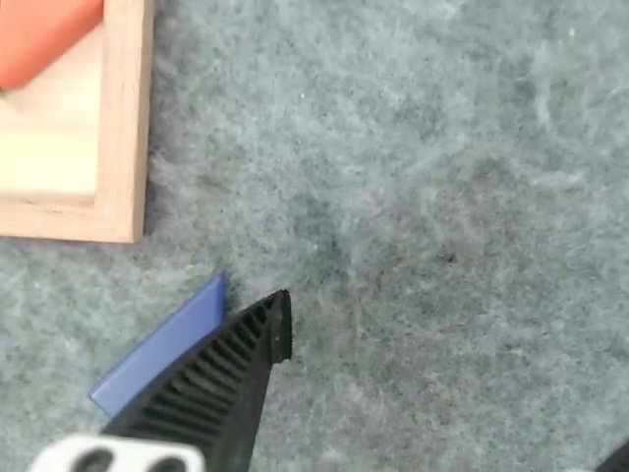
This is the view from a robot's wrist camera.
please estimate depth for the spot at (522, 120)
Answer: 13.6 centimeters.
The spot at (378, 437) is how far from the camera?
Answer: 13.9 centimeters.
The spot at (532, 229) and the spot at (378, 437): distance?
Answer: 8.0 centimeters.
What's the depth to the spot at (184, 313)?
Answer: 12.4 centimeters.
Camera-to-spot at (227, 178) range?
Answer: 13.3 centimeters.
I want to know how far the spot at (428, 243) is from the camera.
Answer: 13.7 centimeters.
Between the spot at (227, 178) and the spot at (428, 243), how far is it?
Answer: 6.4 centimeters.
